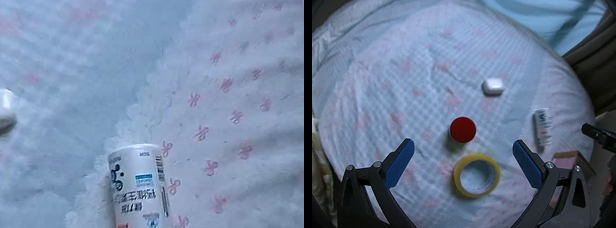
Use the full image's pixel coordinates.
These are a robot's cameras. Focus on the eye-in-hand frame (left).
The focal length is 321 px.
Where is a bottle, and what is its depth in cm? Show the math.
Location: (140, 207)
Endpoints: (113, 213), (169, 204)
Size in pixels = sqrt((169 - 113)^2 + (213 - 204)^2) = 57 px
True size ≈ 4.7 cm
Depth = focal length * true size / size in pixels = 321 * 4.7 / 57 = 26.5 cm
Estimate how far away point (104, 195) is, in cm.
30.1
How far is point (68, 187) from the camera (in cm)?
30.5
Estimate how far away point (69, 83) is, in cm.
33.3
